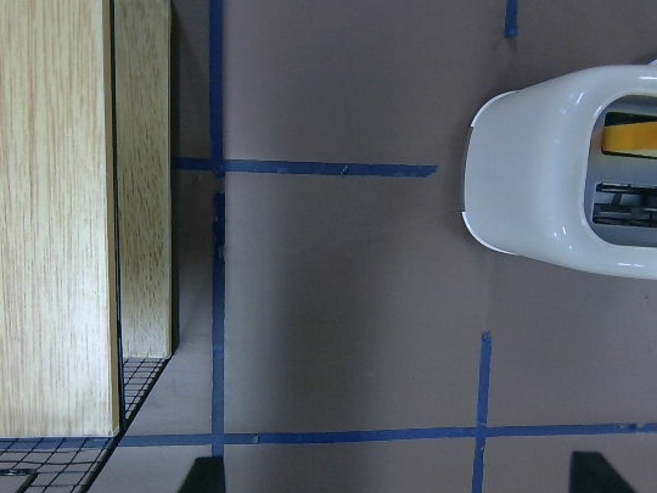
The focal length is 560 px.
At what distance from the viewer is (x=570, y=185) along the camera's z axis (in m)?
0.33

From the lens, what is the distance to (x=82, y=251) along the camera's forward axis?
0.29 meters

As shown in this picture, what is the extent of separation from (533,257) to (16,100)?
324 mm

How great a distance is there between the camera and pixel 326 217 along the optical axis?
48.3 cm

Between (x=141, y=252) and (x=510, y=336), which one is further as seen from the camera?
(x=510, y=336)

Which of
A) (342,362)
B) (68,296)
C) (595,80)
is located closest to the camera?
(68,296)

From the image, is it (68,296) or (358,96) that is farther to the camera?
(358,96)

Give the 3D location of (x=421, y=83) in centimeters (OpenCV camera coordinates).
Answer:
(7.9, -13.8, 47.7)

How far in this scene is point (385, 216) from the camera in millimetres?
487

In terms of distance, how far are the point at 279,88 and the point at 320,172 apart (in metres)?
0.08

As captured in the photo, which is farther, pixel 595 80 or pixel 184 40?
pixel 184 40

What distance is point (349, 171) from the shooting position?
48.0cm

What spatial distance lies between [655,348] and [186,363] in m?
0.44

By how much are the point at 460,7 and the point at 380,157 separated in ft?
0.46

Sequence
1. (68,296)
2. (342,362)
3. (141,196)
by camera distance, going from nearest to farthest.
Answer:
(68,296), (141,196), (342,362)

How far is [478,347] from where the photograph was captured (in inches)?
20.01

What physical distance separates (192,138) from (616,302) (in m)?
0.41

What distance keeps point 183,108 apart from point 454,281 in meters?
0.27

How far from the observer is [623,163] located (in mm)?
335

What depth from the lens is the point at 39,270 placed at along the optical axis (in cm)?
29.5

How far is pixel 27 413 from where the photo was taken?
304 mm

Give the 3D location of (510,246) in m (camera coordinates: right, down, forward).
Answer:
(0.137, 0.000, 0.420)

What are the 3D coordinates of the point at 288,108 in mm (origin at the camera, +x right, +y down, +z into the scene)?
(-32, -114, 470)
